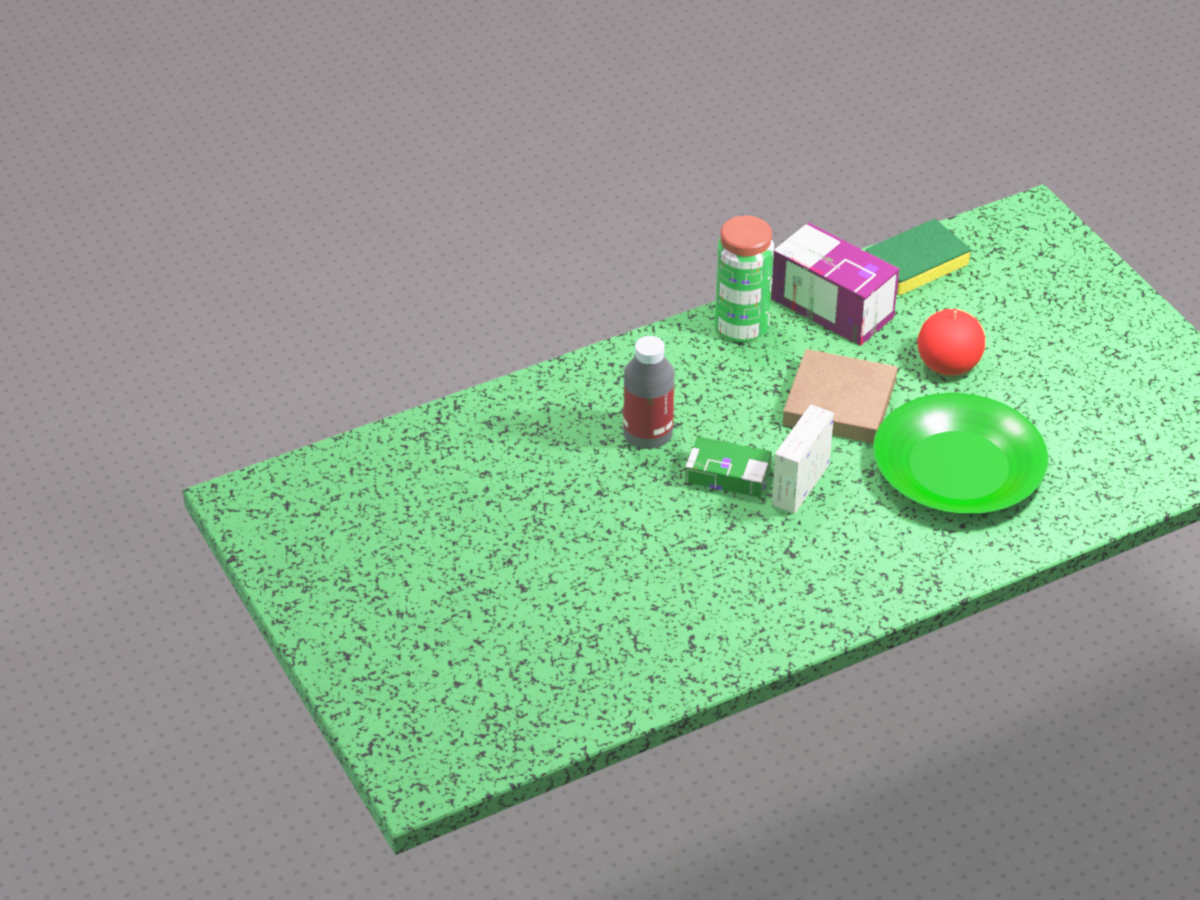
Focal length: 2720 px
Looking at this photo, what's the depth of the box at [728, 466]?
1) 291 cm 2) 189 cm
1
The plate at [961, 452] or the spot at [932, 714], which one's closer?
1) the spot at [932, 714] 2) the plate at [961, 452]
2
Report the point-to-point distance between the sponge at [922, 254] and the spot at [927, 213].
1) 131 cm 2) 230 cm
1
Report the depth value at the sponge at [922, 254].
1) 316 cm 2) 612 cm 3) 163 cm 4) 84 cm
1
